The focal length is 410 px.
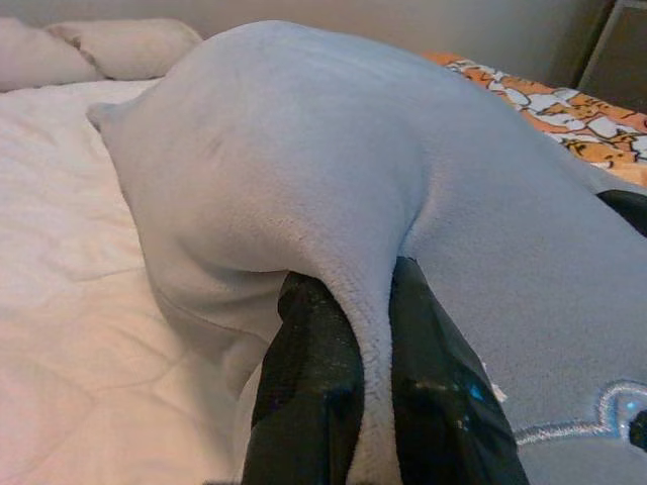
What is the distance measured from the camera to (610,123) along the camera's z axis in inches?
34.72

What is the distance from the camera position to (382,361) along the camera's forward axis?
63mm

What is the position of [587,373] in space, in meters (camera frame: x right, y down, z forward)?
(0.056, 0.027, 0.088)

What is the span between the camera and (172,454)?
28.8 cm

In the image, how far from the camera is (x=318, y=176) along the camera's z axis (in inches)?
3.18

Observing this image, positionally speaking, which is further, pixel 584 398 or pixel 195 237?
pixel 195 237

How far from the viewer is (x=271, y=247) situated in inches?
3.11

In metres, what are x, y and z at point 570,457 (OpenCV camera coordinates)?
(0.045, 0.039, 0.075)

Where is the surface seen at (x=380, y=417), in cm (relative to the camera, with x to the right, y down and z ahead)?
(0.8, 2.6, 6.2)

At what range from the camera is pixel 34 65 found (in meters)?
0.830

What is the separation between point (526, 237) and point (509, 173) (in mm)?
24

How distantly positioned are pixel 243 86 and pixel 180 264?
63 millimetres

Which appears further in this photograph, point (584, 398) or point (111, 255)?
point (111, 255)

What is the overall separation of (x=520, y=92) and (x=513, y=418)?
43.63 inches

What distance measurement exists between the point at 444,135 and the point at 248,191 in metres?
0.070

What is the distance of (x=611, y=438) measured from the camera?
7.8 cm

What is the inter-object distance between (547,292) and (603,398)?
0.090 ft

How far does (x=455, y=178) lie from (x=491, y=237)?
0.020 metres

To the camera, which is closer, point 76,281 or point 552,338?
point 552,338

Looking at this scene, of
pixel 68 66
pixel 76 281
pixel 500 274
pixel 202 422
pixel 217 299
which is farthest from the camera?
pixel 68 66

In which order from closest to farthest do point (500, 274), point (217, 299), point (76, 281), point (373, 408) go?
point (373, 408)
point (500, 274)
point (217, 299)
point (76, 281)

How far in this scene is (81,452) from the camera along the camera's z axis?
0.284 metres

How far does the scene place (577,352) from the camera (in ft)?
0.303
